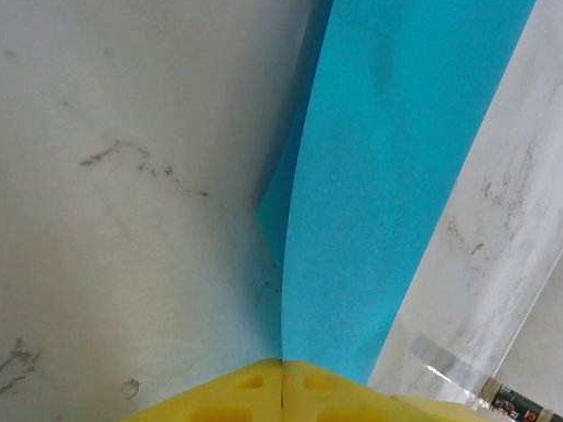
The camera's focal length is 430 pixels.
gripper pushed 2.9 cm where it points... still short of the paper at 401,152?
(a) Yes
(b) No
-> (a)
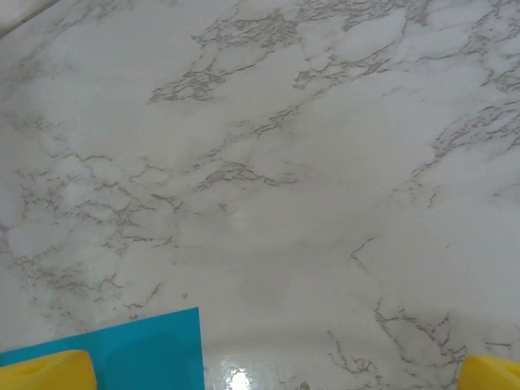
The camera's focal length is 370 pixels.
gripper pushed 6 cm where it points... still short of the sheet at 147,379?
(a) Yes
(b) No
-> (a)
